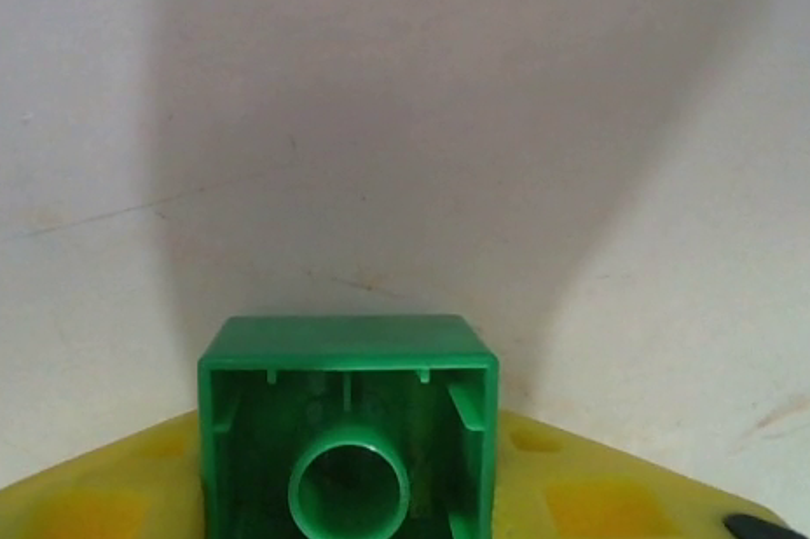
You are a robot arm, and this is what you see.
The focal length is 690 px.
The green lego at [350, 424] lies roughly 2 centimeters from the fingertips.
